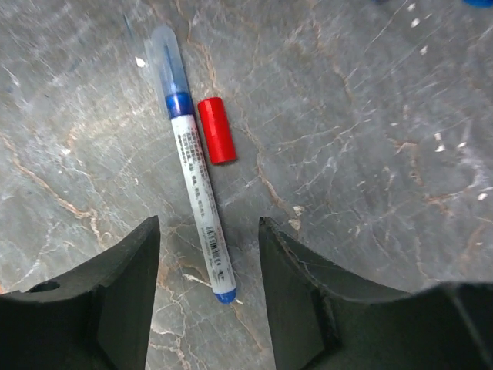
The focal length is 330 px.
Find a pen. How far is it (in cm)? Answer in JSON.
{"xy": [163, 54], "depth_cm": 15.5}
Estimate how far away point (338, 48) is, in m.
0.16
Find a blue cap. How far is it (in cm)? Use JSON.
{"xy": [225, 298], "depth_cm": 16.1}
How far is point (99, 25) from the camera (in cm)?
16.3
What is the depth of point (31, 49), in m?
0.17
